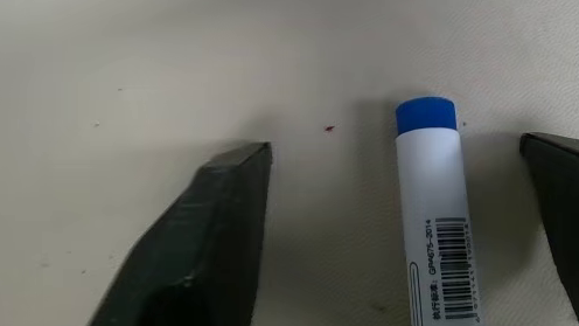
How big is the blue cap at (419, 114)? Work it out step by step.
Real span ~ 1.2 cm
Edge pixels: (396, 117), (454, 111)
Apparent span = sqrt((454 - 396)**2 + (117 - 111)**2) = 58 px
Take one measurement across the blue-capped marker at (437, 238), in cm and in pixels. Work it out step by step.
Real span ~ 1.2 cm
Edge pixels: (405, 242), (470, 235)
Apparent span = sqrt((470 - 405)**2 + (242 - 235)**2) = 65 px
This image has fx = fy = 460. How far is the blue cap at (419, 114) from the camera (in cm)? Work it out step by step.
Distance = focal length * real span / apparent span = 460 * 1.2 / 58 = 9.5 cm
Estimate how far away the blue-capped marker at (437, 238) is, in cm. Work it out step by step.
Distance = focal length * real span / apparent span = 460 * 1.2 / 65 = 8.5 cm
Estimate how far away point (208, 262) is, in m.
0.062
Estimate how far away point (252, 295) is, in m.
0.079
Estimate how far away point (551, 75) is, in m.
0.114
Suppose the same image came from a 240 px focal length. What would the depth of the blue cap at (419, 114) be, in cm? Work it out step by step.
Distance = focal length * real span / apparent span = 240 * 1.2 / 58 = 5.0 cm
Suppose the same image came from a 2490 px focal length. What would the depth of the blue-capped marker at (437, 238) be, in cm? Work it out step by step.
Distance = focal length * real span / apparent span = 2490 * 1.2 / 65 = 46.0 cm
